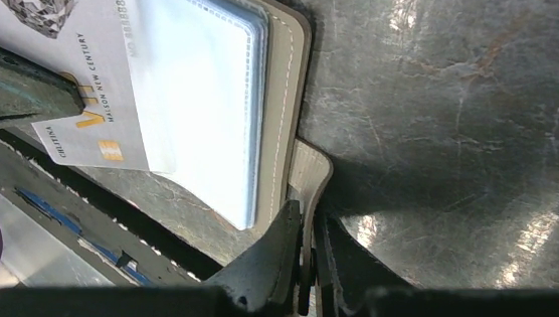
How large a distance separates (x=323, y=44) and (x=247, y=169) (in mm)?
55

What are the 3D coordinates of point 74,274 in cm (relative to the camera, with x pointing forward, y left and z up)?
(49.9, 22.6, -12.9)

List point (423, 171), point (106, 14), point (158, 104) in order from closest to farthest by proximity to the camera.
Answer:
point (423, 171)
point (106, 14)
point (158, 104)

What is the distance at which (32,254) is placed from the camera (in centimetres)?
59.7

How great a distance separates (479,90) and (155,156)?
0.131m

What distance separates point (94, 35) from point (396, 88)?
0.331 feet

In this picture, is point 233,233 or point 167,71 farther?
point 233,233

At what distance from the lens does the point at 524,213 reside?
0.102 metres

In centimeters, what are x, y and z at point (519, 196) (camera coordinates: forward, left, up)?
(10.0, -5.8, -0.9)

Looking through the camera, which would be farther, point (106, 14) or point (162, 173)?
point (162, 173)

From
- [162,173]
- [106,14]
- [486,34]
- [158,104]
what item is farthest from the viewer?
[162,173]

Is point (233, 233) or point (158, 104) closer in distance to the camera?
point (158, 104)

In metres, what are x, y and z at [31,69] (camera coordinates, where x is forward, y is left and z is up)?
(0.154, 0.084, 0.030)

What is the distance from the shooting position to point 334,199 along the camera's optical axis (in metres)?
0.145

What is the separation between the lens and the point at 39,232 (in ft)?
1.598

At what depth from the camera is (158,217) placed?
254 mm

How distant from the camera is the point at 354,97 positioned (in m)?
0.115

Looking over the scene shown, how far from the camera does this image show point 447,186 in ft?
0.366

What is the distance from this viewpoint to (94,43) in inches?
5.84

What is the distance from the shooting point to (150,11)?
135mm

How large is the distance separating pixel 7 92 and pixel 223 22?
0.088 meters

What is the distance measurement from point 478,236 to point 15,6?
15.4cm
